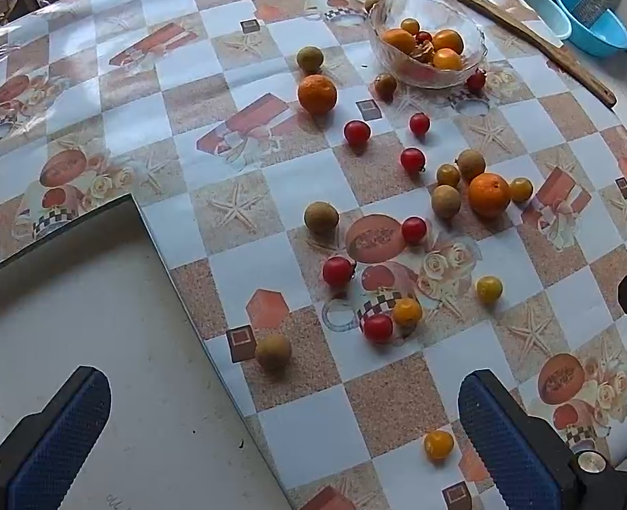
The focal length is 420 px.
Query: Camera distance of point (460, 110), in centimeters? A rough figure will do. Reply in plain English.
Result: In camera coordinates, point (460, 110) has a depth of 40 cm.
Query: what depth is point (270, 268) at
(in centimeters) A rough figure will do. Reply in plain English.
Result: The estimated depth of point (270, 268) from the camera is 33 cm.
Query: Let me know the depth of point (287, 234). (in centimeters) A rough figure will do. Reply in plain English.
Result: Point (287, 234) sits 34 cm from the camera.
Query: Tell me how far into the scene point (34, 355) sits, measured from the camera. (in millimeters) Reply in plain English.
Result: The distance between the lens and point (34, 355) is 280 mm.
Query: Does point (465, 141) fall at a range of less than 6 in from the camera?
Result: No
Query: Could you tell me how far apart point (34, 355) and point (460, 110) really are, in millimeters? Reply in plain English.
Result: The segment joining point (34, 355) and point (460, 110) has a length of 460 mm.
